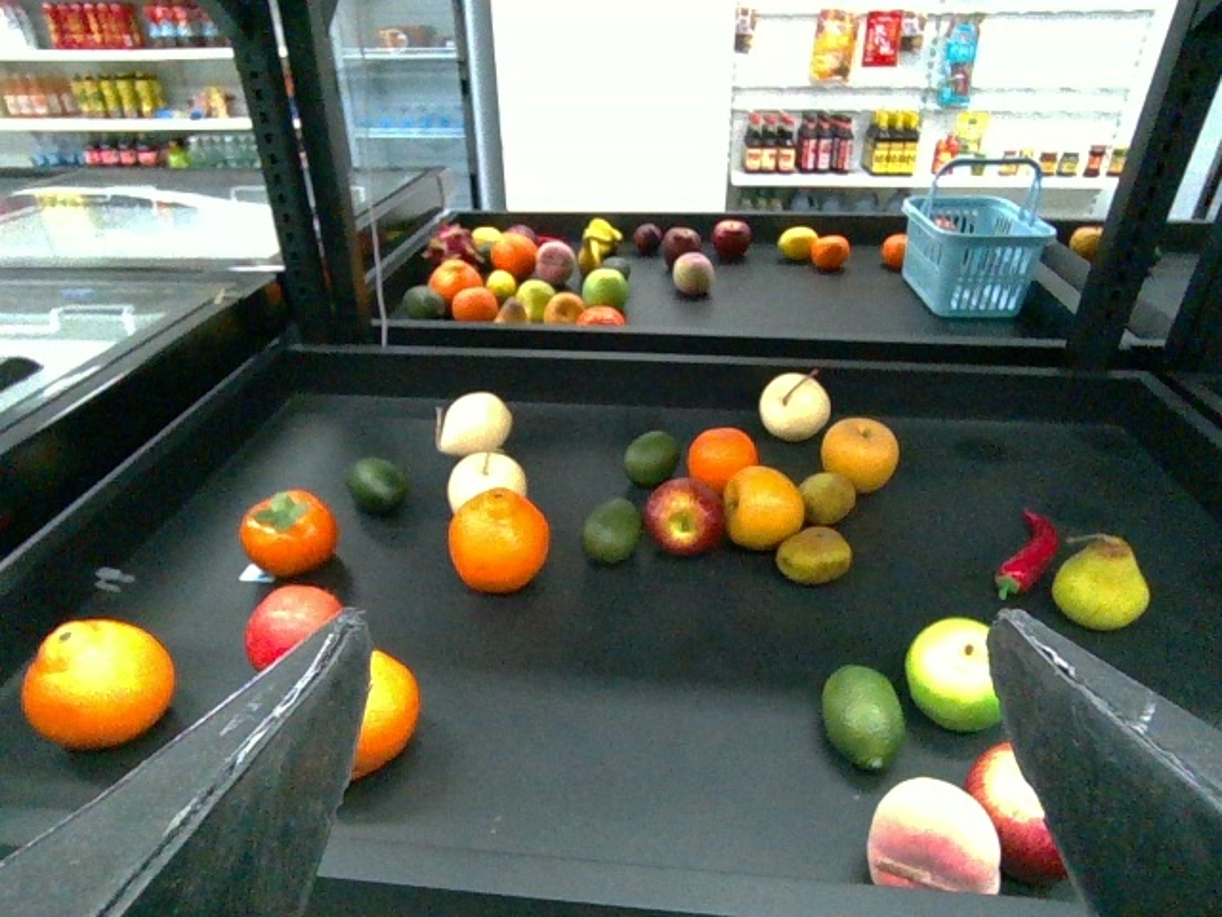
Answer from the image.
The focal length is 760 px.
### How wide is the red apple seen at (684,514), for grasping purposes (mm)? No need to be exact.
about 82 mm

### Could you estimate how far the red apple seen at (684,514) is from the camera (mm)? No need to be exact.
about 766 mm

